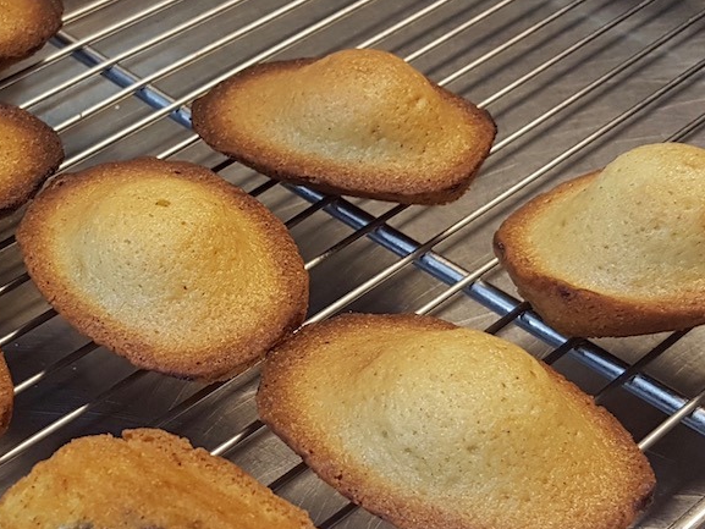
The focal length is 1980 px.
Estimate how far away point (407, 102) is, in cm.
41.1
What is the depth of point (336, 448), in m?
0.349
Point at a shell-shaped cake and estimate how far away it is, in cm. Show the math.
Pixel: (455, 439)
Edge pixels: (266, 361), (639, 511)
Size in the image = sqrt((639 - 266)^2 + (511 - 361)^2) = 402 px
True size ≈ 6.9 cm
Depth = focal length * true size / size in the image = 1980 * 6.9 / 402 = 34.0 cm
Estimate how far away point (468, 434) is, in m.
0.339
